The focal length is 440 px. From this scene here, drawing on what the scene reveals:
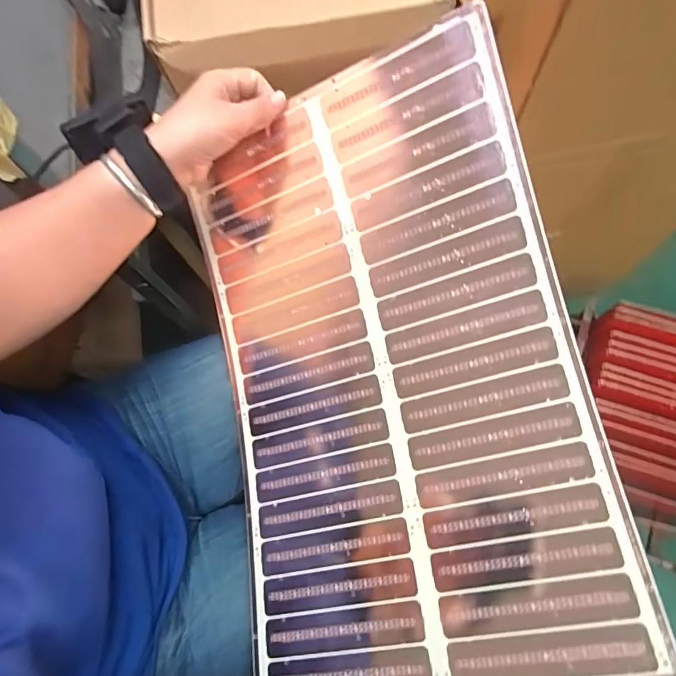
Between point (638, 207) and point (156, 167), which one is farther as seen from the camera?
point (638, 207)

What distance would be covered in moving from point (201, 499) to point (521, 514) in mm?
348

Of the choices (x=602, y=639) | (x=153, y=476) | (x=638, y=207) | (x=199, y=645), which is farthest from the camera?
(x=638, y=207)

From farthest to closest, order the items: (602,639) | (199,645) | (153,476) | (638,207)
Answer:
(638,207), (153,476), (199,645), (602,639)

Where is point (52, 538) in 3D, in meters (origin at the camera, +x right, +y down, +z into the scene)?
(-0.180, 0.129, 0.277)

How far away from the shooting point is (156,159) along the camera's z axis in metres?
0.39

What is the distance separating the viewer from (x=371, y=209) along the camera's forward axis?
16.26 inches

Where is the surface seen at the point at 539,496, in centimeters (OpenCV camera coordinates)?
(15.5, 12.2, 30.8)

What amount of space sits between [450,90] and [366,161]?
0.286 feet

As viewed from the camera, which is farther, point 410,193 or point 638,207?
point 638,207

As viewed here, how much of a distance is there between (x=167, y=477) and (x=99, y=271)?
20.5cm

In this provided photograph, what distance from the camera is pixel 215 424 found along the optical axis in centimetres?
46.7

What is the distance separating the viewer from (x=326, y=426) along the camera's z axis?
39.7 centimetres

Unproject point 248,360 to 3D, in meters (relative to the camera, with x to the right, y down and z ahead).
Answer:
(-0.087, 0.026, 0.444)

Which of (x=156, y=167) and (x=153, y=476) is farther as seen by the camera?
(x=153, y=476)

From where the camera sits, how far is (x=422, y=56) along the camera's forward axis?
1.285 feet

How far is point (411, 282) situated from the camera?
393mm

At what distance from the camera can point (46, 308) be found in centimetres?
37.9

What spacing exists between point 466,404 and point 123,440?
339 mm

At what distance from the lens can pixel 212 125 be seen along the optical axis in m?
0.40

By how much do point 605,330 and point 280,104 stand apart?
0.56 m

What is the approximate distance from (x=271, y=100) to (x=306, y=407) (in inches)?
10.94

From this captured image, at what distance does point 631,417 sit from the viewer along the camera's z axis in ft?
1.98
